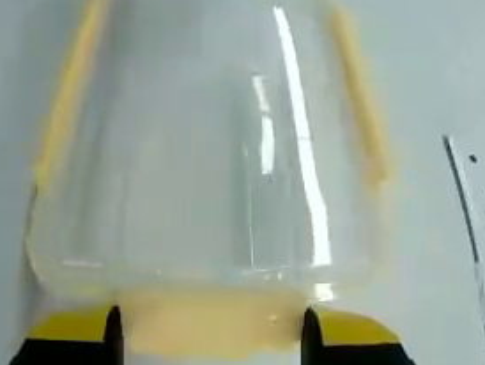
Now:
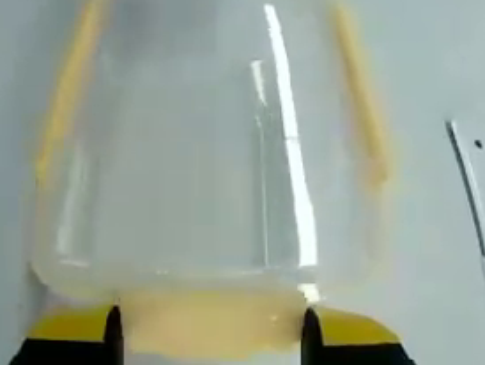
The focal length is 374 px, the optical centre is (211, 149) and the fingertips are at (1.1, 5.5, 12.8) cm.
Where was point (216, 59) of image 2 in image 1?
[214, 62]
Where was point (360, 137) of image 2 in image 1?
[359, 138]
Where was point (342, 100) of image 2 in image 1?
[341, 102]
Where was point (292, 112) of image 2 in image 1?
[303, 111]
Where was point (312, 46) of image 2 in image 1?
[311, 50]
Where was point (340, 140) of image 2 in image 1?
[340, 142]
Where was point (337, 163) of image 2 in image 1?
[337, 165]
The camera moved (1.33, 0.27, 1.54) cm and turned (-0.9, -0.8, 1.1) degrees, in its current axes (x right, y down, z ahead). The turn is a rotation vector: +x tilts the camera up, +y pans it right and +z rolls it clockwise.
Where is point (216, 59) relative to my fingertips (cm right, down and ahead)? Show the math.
Match in image 1: (214, 62)
Lens distortion: small
Without the rotation = (214, 62) rotated by (0.9, 0.8, -1.1) degrees = (218, 56)
Parallax in y = 56 - 59 = -3 px, too small to triangulate
Depth by eye: about 27.4 cm
Right of the camera: about 0.4 cm
Down from the camera: about -6.8 cm
From the fingertips = (right, down, depth) - fingertips = (0.4, -6.8, 27.4) - (1.1, 5.5, 12.8) = (-0.7, -12.3, 14.6) cm
Between the fingers? no
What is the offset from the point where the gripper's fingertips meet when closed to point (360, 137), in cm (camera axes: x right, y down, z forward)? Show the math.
Match in image 1: (359, 138)
Lens distortion: small
Without the rotation = (359, 138) rotated by (0.9, 0.8, -1.1) degrees = (365, 129)
Parallax in y = 129 - 137 = -8 px, too small to triangulate
Depth by eye: about 24.5 cm
Right of the camera: about 10.3 cm
Down from the camera: about -0.9 cm
From the fingertips = (right, down, depth) - fingertips = (10.3, -0.9, 24.5) - (1.1, 5.5, 12.8) = (9.2, -6.4, 11.7) cm
Between the fingers? no
